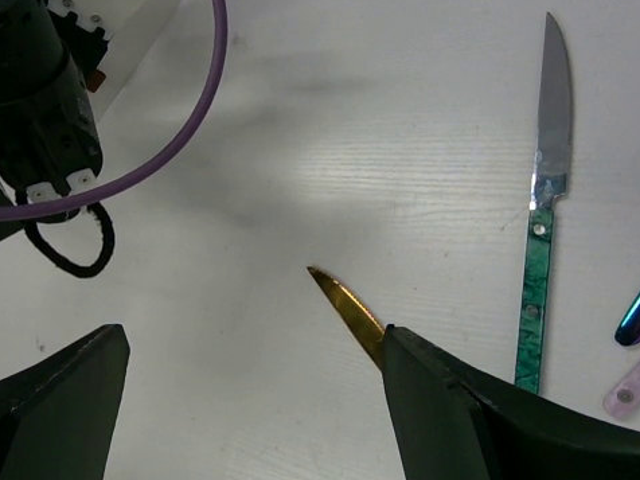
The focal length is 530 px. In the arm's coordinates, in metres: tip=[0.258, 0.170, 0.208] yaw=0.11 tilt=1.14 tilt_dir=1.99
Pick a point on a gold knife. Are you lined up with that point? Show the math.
Gold knife: pixel (358, 317)
Going straight down, the gripper lands at: (448, 351)
Error right in the image: about -0.057 m
Error up in the image: about 0.022 m
Image right, in the arm's axes = (cos(yaw), sin(yaw)) = (cos(0.11), sin(0.11)) = (0.994, 0.110)
Image up, in the arm's axes = (-sin(yaw), cos(yaw)) = (-0.110, 0.994)
Move = error right * image right + error up * image up = -0.057 * (0.994, 0.110) + 0.022 * (-0.110, 0.994) = (-0.059, 0.016) m
Target = tip + move = (0.258, 0.170) + (-0.059, 0.016) = (0.199, 0.186) m
Length of the move = sqrt((-0.059)^2 + 0.016^2) = 0.061 m
Lined up (within 0.02 m)? 0.061 >= 0.02, so no
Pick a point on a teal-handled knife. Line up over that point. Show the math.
Teal-handled knife: pixel (553, 160)
Going straight down, the gripper lands at: (448, 351)
Error right in the image: about 0.066 m
Error up in the image: about 0.105 m
Image right, in the arm's axes = (cos(yaw), sin(yaw)) = (cos(0.11), sin(0.11)) = (0.994, 0.110)
Image up, in the arm's axes = (-sin(yaw), cos(yaw)) = (-0.110, 0.994)
Move = error right * image right + error up * image up = 0.066 * (0.994, 0.110) + 0.105 * (-0.110, 0.994) = (0.054, 0.112) m
Target = tip + move = (0.258, 0.170) + (0.054, 0.112) = (0.312, 0.282) m
Length of the move = sqrt(0.054^2 + 0.112^2) = 0.124 m
Lined up to begin with (within 0.02 m)? 0.124 >= 0.02, so no
